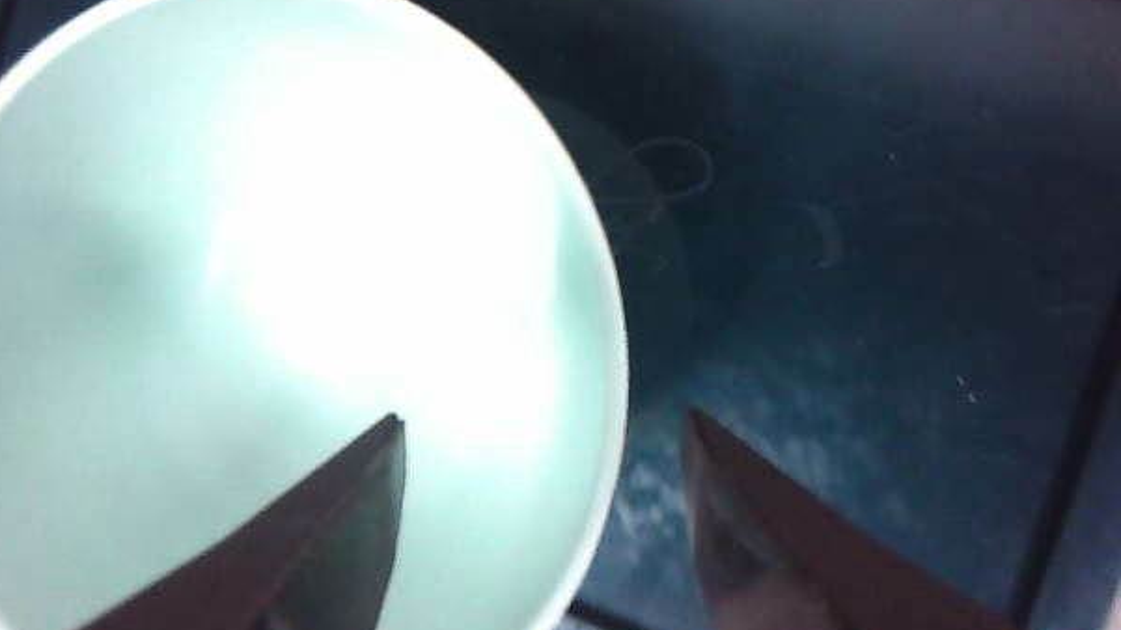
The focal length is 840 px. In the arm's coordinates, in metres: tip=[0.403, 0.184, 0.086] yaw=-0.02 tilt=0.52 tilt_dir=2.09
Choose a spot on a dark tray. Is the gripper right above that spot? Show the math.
Dark tray: pixel (829, 86)
Spot straight below the gripper: (563, 428)
Gap right in the picture ≈ 0.042 m
Gap up in the picture ≈ 0.061 m
Picture right, in the arm's axes = (cos(yaw), sin(yaw)) = (cos(-0.02), sin(-0.02)) = (1.000, -0.020)
Picture up, in the arm's axes = (-sin(yaw), cos(yaw)) = (0.020, 1.000)
Move = gap right * picture right + gap up * picture up = 0.042 * (1.000, -0.020) + 0.061 * (0.020, 1.000) = (0.043, 0.060) m
New position = tip + move = (0.403, 0.184) + (0.043, 0.060) = (0.446, 0.244) m
Distance to move = sqrt(0.043^2 + 0.060^2) = 0.074 m
Lined up (within 0.02 m)? 0.074 >= 0.02, so no
